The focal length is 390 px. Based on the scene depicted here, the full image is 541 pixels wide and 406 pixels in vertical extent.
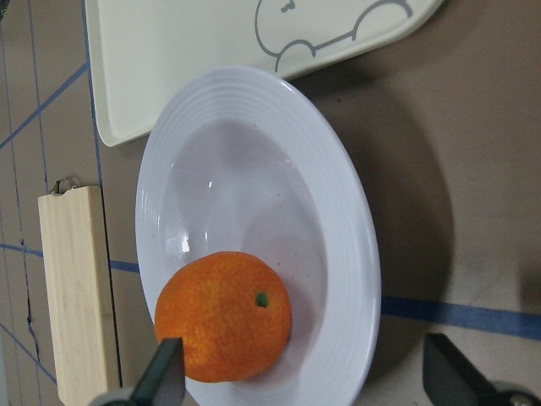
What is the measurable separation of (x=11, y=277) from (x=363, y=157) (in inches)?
39.57

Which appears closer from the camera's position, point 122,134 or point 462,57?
point 462,57

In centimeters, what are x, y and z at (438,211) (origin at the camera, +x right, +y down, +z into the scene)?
(7.1, 0.5, 17.1)

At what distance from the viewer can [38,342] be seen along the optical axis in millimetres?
766

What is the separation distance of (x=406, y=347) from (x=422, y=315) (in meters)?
0.019

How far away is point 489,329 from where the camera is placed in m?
0.159

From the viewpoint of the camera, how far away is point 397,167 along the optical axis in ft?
0.601

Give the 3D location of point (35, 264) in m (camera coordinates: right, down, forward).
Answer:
(-0.451, 0.120, 0.732)

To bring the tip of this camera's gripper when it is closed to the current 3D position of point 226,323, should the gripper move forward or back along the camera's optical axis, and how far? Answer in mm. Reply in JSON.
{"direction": "forward", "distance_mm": 31}

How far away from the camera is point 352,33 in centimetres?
19.4

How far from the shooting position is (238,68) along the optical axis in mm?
211

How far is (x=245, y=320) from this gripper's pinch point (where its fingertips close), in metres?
0.043

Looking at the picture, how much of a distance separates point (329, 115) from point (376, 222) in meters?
0.063

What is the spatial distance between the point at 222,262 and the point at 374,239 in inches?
3.45

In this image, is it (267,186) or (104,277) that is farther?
(104,277)

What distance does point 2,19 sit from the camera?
2.549 feet

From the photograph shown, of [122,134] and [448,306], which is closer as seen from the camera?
[448,306]

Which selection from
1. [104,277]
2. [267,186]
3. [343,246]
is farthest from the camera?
[104,277]

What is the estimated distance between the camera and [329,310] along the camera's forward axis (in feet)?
0.612

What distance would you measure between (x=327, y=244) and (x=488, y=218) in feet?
0.224

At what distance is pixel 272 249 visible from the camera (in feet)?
0.807

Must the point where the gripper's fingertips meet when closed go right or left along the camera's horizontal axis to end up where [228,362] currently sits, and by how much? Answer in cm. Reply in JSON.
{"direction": "left", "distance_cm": 3.4}

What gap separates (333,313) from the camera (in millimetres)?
185

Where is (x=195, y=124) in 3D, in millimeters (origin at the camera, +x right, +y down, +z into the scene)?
(-52, -49, 252)

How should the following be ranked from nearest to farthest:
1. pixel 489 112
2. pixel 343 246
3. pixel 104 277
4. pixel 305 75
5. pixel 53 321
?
pixel 489 112
pixel 343 246
pixel 305 75
pixel 104 277
pixel 53 321

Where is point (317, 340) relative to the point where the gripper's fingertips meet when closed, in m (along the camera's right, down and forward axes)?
(0.010, 0.011, 0.039)

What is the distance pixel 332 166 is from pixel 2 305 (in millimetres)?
1201
